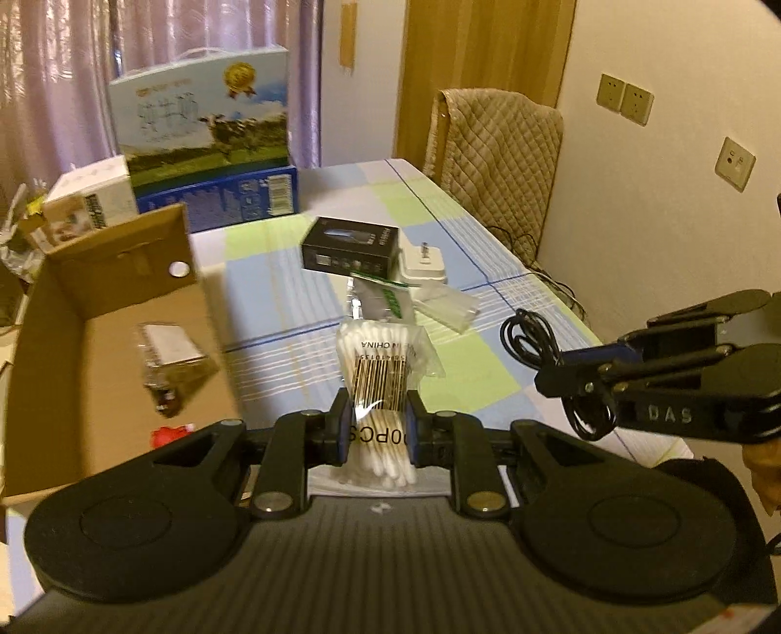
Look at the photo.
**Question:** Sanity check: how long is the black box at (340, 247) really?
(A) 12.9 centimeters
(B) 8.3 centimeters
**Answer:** (A) 12.9 centimeters

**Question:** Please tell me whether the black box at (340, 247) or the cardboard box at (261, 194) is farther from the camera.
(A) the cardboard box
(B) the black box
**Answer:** (A) the cardboard box

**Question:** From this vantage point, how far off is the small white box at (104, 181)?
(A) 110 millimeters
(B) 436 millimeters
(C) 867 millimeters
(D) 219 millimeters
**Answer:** (B) 436 millimeters

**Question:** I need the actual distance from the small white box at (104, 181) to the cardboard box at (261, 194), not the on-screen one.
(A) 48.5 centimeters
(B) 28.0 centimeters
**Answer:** (B) 28.0 centimeters

